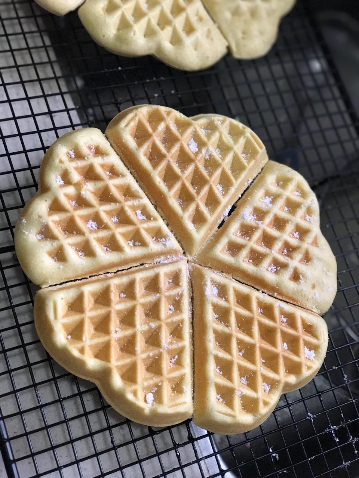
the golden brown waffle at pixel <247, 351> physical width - 7.6 centimeters
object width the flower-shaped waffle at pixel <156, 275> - 17.6 centimeters
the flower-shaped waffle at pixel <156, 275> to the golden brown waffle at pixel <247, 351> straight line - 6.2 centimeters
